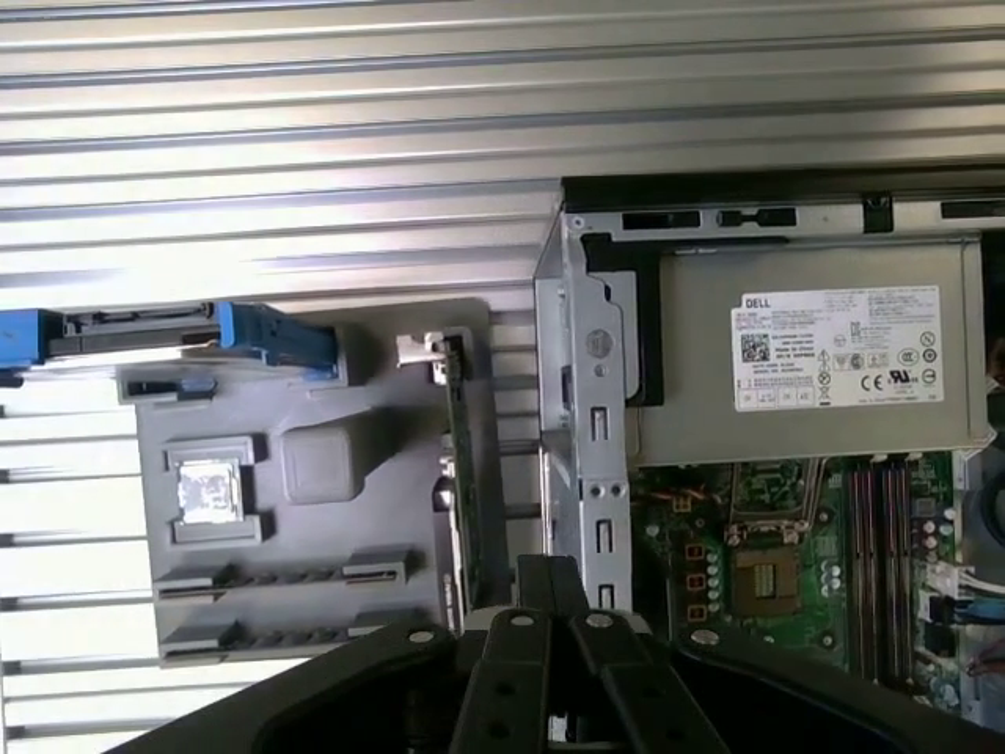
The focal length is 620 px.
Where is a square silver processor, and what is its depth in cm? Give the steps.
Position in the image: (208, 483)
Edge pixels: (208, 460), (212, 523)
Size in pixels = √((212 - 208)² + (523 - 460)²) = 63 px
Physical size ≈ 3.7 cm
Distance = focal length · physical size / size in pixels = 620 · 3.7 / 63 = 36.4 cm
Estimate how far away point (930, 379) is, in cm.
22.5
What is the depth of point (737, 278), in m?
0.22
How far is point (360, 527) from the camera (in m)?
0.37
